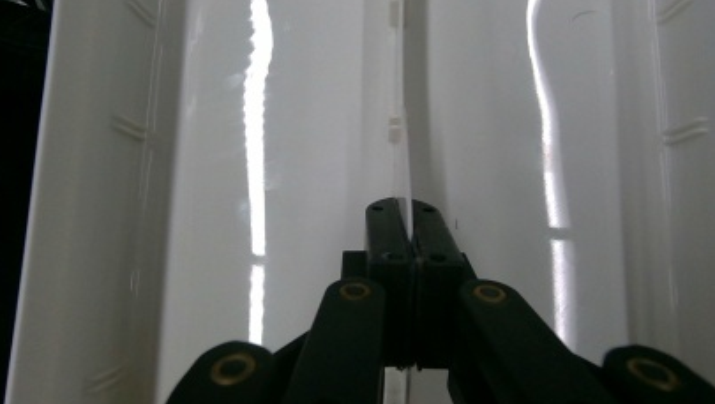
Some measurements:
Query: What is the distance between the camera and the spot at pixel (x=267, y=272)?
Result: 189 millimeters
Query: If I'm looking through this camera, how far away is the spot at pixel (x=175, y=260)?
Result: 194 millimeters
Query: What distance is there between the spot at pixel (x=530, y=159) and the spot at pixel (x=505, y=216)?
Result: 29 millimeters
